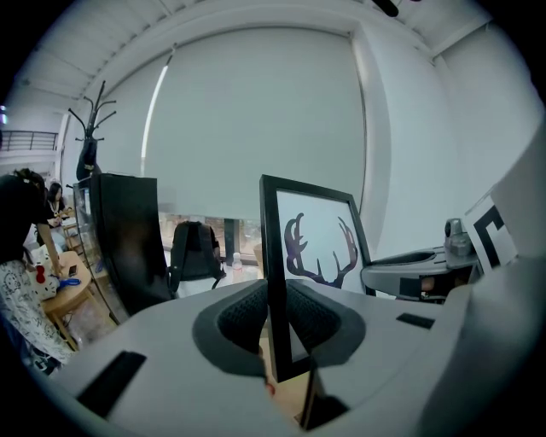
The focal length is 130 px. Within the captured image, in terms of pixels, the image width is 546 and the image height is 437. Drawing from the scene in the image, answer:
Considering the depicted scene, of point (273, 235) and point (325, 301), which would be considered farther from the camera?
point (273, 235)

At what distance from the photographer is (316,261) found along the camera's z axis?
0.426ft

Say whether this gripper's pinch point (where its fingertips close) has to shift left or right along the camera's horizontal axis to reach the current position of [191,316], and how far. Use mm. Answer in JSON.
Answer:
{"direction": "left", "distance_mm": 49}

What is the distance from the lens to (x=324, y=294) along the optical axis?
7.5 centimetres

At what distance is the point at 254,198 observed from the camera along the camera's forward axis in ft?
2.585

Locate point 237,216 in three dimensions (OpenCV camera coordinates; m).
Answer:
(-0.242, 0.001, 0.808)

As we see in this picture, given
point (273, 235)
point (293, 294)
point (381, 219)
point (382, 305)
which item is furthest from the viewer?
point (381, 219)

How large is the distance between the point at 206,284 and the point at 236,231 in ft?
1.359

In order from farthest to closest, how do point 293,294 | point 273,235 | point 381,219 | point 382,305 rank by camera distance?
1. point 381,219
2. point 273,235
3. point 293,294
4. point 382,305

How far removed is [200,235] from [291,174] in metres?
0.710

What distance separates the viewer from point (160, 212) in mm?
810

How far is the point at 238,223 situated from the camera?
2.992ft

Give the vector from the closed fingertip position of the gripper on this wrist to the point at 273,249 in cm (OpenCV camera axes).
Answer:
(-1.0, -2.2, 0.8)

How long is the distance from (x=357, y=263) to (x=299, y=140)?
30.97 inches

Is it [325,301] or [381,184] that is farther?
[381,184]

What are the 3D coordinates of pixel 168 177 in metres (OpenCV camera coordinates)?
(-0.783, -0.287, 0.764)

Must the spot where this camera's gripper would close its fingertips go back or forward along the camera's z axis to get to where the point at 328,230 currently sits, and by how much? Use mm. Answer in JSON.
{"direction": "forward", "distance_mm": 35}

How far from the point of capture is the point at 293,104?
0.677 meters

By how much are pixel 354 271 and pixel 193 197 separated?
947mm

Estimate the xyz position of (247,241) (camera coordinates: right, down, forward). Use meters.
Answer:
(-0.253, 0.232, 1.164)

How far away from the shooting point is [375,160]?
0.675m

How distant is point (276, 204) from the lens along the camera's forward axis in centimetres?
13.2

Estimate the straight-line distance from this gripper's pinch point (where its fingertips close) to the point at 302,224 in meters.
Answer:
0.056

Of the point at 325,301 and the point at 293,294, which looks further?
the point at 293,294

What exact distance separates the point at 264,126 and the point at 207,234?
2.594ft

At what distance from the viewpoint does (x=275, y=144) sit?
0.729 m

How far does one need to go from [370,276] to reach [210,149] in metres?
0.958
